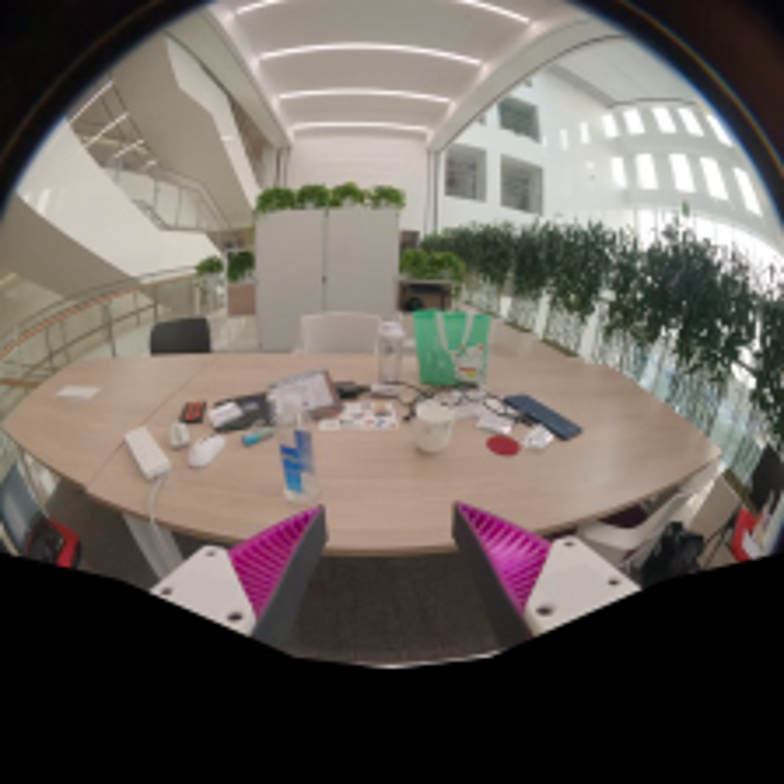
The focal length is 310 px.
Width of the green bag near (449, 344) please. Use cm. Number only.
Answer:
23.3
